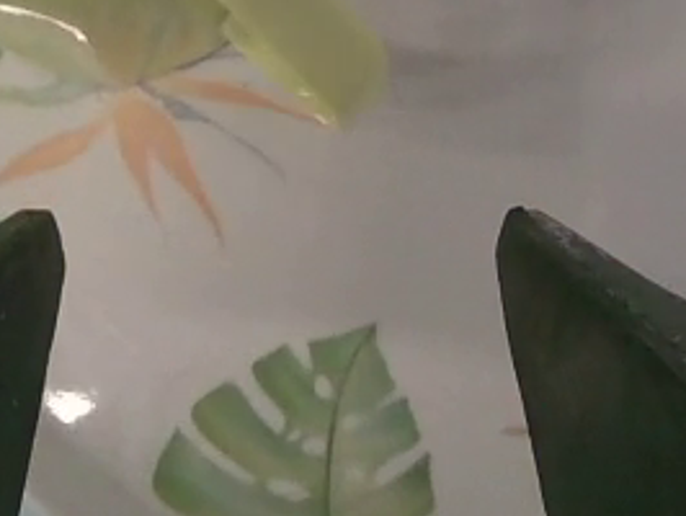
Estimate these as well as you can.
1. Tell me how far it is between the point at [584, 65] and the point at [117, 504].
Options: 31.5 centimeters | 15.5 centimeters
15.5 centimeters
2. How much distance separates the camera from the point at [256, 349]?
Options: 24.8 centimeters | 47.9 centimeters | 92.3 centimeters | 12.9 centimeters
24.8 centimeters
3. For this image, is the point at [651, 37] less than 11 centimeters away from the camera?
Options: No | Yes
No
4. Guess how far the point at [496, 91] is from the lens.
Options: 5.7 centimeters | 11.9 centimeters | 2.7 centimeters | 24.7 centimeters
24.7 centimeters
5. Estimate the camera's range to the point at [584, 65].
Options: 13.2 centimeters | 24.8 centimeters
24.8 centimeters
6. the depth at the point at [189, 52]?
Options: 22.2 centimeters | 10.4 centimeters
22.2 centimeters
